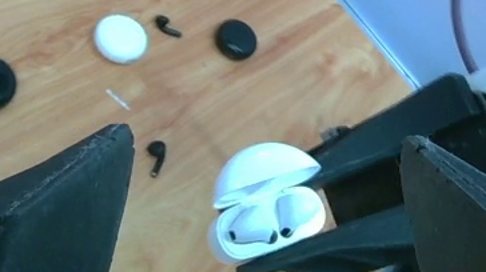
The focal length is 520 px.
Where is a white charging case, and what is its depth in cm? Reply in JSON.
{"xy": [266, 171], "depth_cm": 19.7}
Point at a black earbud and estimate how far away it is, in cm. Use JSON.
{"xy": [156, 150], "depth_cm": 46.0}
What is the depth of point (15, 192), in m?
0.092
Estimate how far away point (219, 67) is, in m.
0.559
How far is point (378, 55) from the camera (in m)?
0.729
